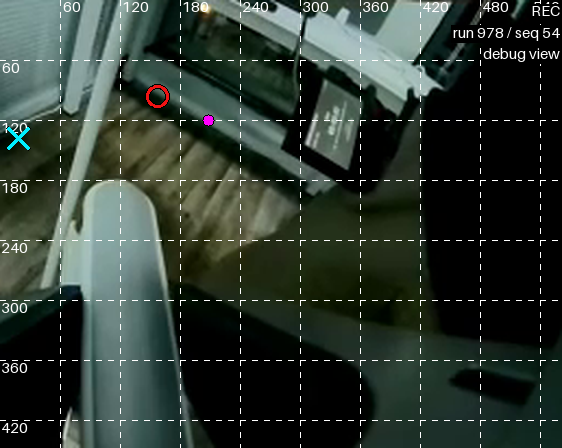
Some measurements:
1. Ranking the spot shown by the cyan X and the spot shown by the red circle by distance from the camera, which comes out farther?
the spot shown by the red circle
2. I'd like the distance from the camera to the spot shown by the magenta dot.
1.582 m
